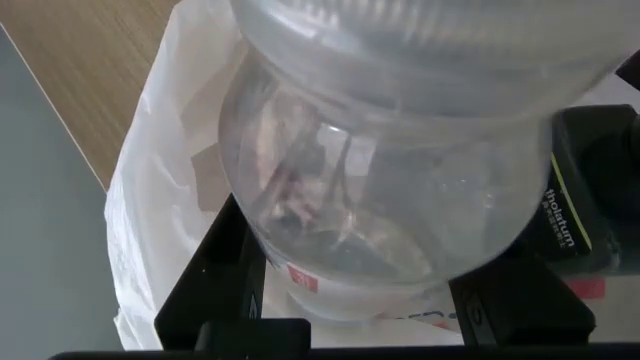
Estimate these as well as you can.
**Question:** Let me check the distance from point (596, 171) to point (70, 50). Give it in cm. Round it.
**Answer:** Approximately 36cm

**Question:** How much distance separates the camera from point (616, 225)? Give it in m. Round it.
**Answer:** Approximately 0.12m

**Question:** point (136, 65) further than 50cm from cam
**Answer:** No

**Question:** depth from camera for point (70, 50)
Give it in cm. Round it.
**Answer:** Approximately 27cm

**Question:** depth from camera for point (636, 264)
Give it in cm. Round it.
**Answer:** Approximately 12cm

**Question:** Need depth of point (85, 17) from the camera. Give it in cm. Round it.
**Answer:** Approximately 29cm

